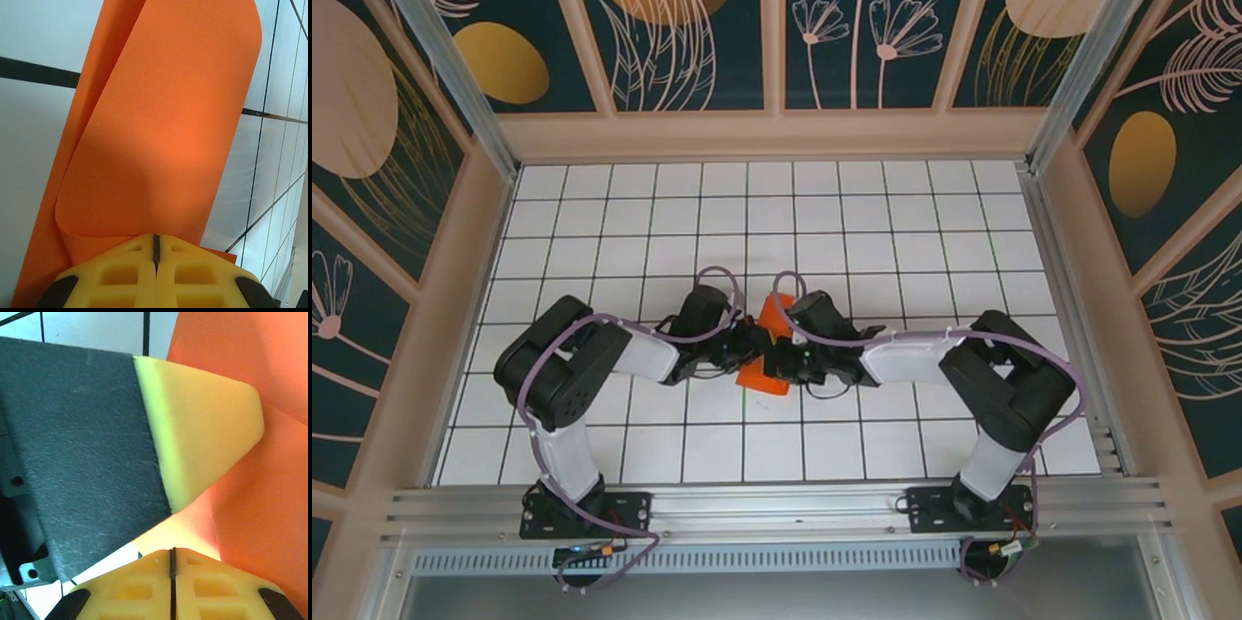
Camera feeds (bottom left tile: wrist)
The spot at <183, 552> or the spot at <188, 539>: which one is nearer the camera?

The spot at <183, 552>

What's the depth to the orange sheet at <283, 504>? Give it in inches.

3.1 inches

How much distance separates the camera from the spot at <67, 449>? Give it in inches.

2.2 inches

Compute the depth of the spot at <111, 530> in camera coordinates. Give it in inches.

2.3 inches

